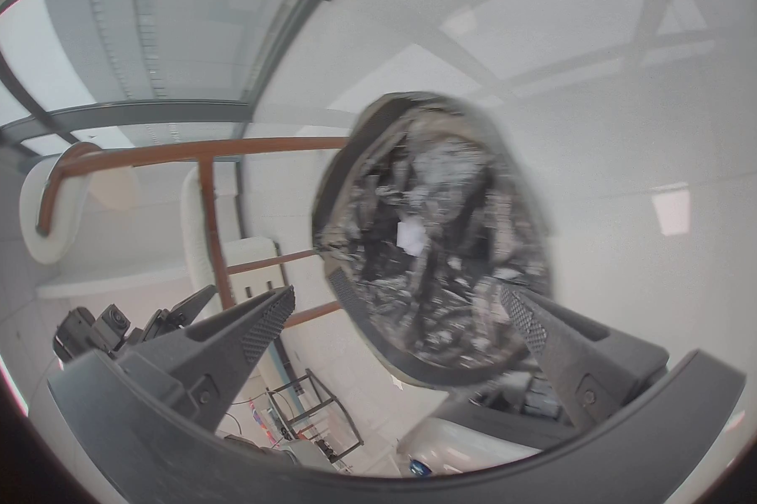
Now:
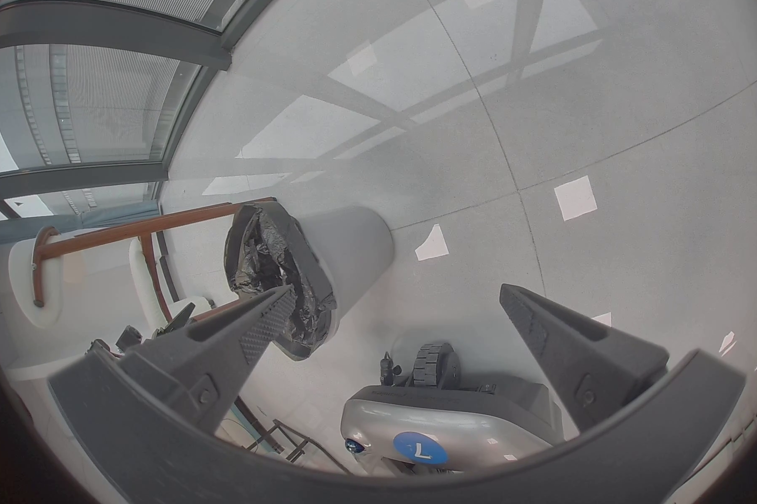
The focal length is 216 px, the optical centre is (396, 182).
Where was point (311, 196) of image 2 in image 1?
hidden
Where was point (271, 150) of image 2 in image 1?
[383, 81]
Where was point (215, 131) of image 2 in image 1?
[310, 67]
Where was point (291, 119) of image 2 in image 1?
[418, 44]
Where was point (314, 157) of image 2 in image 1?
[449, 91]
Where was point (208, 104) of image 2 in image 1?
[304, 39]
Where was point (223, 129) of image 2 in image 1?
[320, 64]
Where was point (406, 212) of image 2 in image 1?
[582, 183]
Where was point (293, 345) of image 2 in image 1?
[399, 356]
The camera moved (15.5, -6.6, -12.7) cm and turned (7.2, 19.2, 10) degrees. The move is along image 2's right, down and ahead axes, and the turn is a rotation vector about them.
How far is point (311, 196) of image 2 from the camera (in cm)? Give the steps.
Same point in image 1: hidden, so can't triangulate
Depth ≈ 58.2 cm
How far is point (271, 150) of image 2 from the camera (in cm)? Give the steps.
Same point in image 1: (383, 81)
Lens distortion: too large to triangulate
Depth ≈ 64.4 cm
